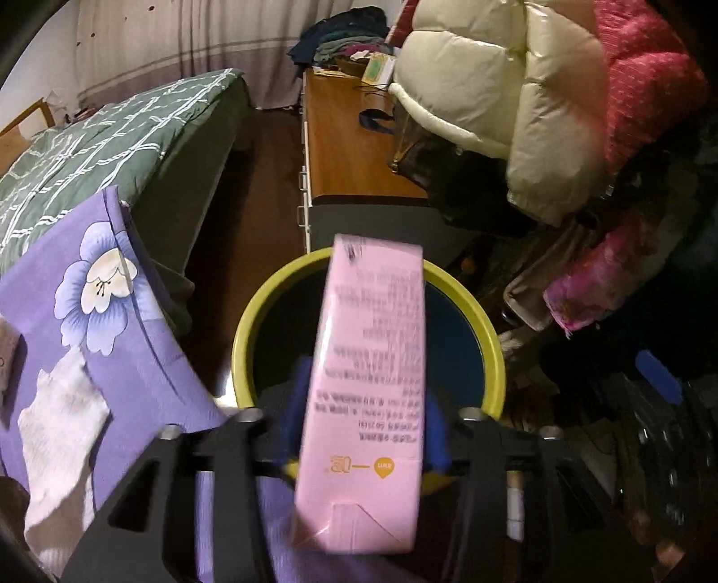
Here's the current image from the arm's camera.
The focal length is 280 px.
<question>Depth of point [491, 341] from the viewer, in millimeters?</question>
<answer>~233 mm</answer>
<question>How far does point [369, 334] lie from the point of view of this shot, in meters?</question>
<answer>~0.091 m</answer>
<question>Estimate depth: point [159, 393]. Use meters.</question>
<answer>~0.125 m</answer>
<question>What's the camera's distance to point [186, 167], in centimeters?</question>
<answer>~75.4 cm</answer>
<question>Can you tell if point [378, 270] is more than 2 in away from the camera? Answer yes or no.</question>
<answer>yes</answer>
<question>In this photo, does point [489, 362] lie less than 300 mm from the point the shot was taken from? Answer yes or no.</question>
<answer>yes</answer>
